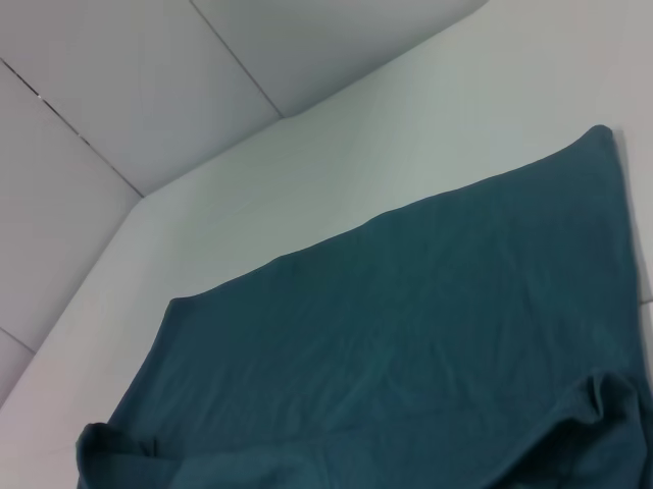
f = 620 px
Judging by eye, the point at 500,170 is 54.2 cm from the camera.
Judging by eye, the point at 346,202 is 68.4 cm from the camera.
Judging by eye, the point at 445,317 is 45.4 cm from the camera.
Judging by eye, the point at 123,216 is 121.6 cm from the camera.
Judging by eye, the point at 538,227 is 46.0 cm from the camera.
Judging by eye, the point at 274,316 is 60.6 cm from the camera.
Measured from the camera, the point at 390,420 is 41.6 cm away.
